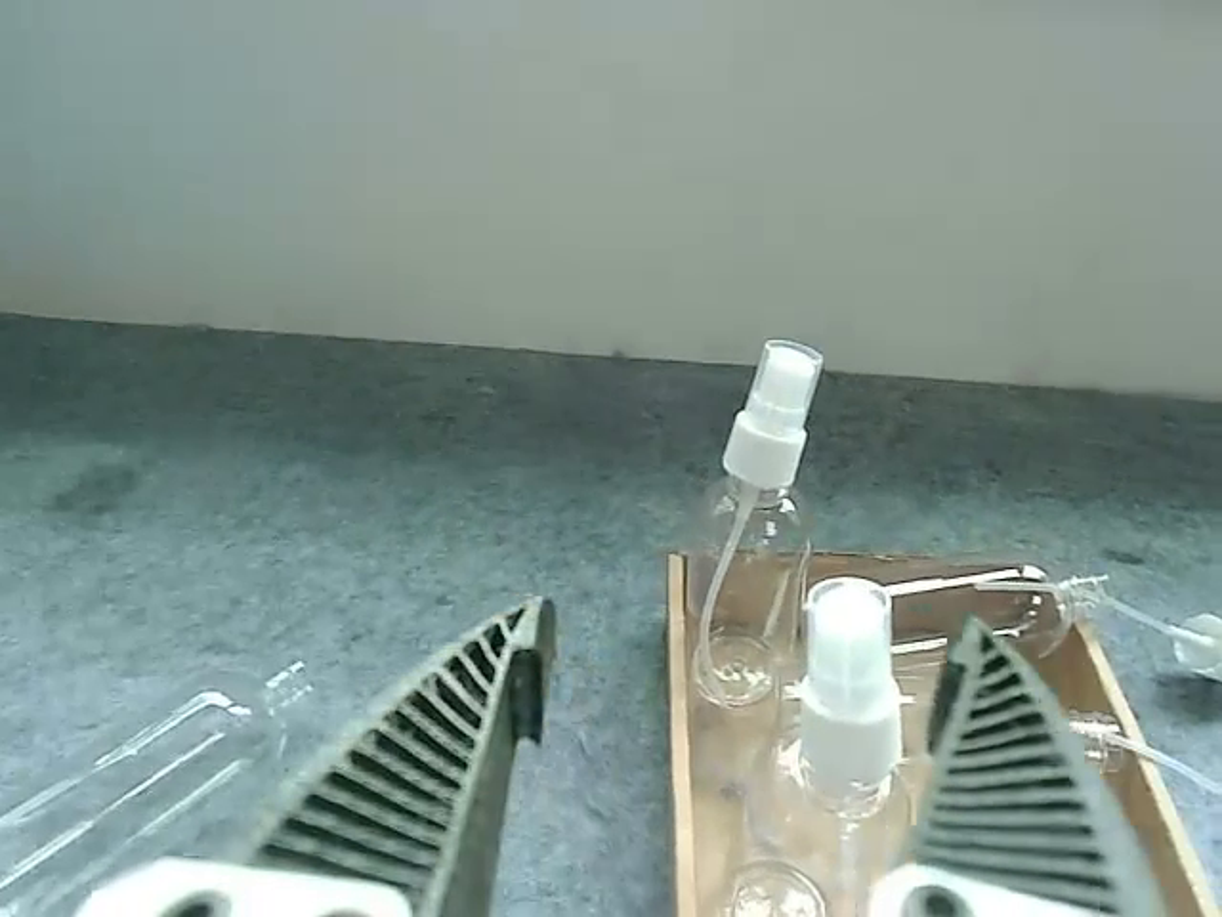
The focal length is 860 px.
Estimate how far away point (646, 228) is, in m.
0.449
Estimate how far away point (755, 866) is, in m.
0.286
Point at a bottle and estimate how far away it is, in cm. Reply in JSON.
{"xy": [155, 797], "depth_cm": 29.4}
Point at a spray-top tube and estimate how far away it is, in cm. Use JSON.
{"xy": [766, 444], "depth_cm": 25.4}
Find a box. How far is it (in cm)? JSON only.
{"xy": [1079, 673], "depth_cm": 30.9}
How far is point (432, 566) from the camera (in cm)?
37.7
